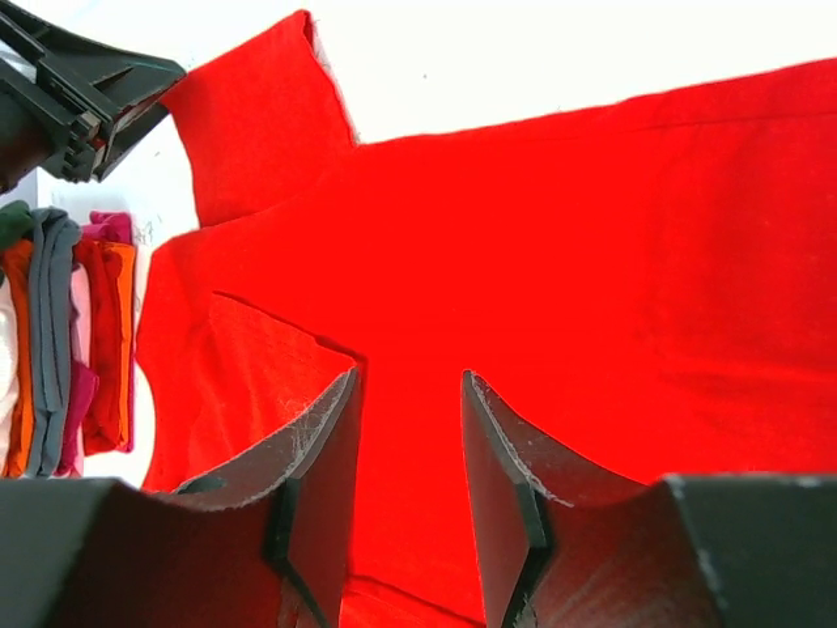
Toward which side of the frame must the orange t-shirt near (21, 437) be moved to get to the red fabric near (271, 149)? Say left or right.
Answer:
right
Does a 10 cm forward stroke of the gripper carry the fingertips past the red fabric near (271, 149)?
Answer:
No.
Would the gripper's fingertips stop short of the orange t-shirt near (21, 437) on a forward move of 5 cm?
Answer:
Yes.
